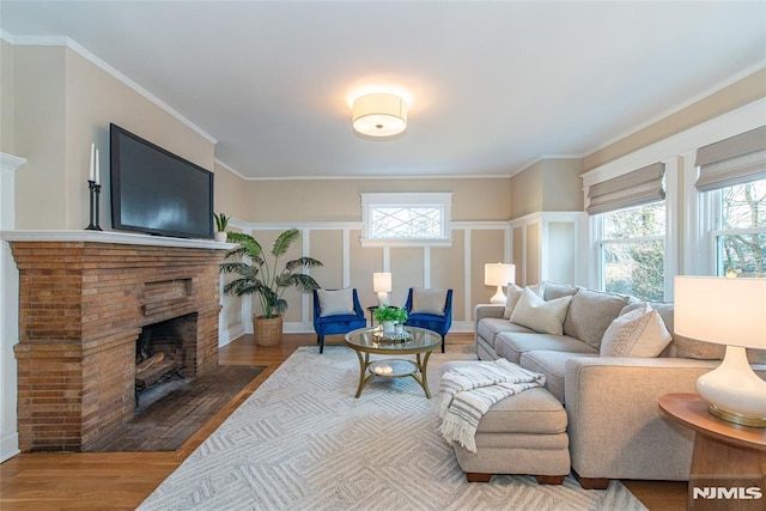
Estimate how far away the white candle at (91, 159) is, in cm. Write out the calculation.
Edge pixels: (92, 143), (91, 181)
Physical size ≈ 24.6 cm
Apparent size = sqrt((92 - 91)^2 + (181 - 143)^2) = 38 px
Focal length ≈ 340 px
Depth = focal length * physical size / apparent size = 340 * 24.6 / 38 = 220.1 cm
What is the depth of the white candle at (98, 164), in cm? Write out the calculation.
Edge pixels: (96, 148), (97, 184)
Physical size ≈ 24.3 cm
Apparent size = sqrt((97 - 96)^2 + (184 - 148)^2) = 36 px
Depth = focal length * physical size / apparent size = 340 * 24.3 / 36 = 229.5 cm
